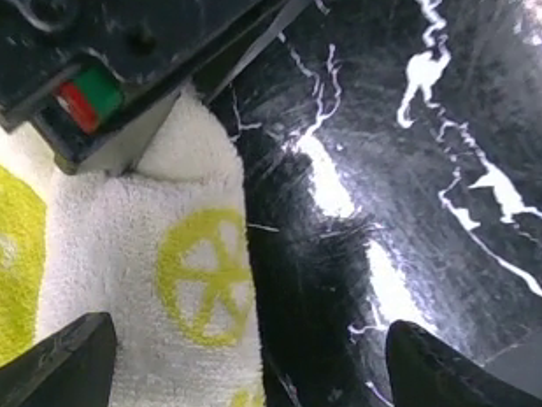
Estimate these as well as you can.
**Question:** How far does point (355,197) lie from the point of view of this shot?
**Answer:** 18.9 cm

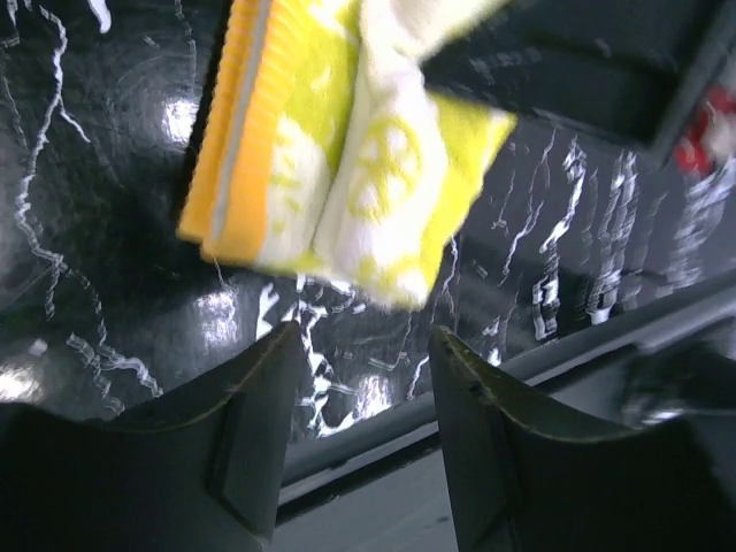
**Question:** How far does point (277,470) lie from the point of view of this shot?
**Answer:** 11.9 cm

